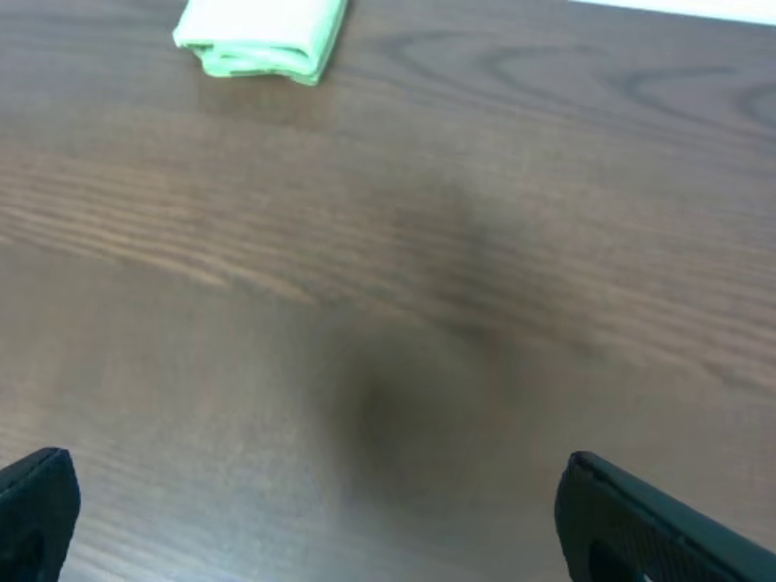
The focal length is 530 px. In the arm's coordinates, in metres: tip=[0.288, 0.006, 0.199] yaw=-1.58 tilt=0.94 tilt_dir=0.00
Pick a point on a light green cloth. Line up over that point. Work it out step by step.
Light green cloth: pixel (253, 37)
Going straight down, the gripper lands at: (308, 536)
Gap right in the picture ≈ -0.048 m
Gap up in the picture ≈ 0.345 m
Picture right, in the arm's axes = (cos(yaw), sin(yaw)) = (cos(-1.58), sin(-1.58)) = (-0.009, -1.000)
Picture up, in the arm's axes = (-sin(yaw), cos(yaw)) = (1.000, -0.009)
Move = gap right × picture right + gap up × picture up = -0.048 × (-0.009, -1.000) + 0.345 × (1.000, -0.009) = (0.345, 0.045) m
New position = tip + move = (0.288, 0.006) + (0.345, 0.045) = (0.633, 0.051) m
Length of the move = √(0.345² + 0.045²) = 0.348 m
Lined up already (within 0.02 m)? 0.348 ≥ 0.02, so no
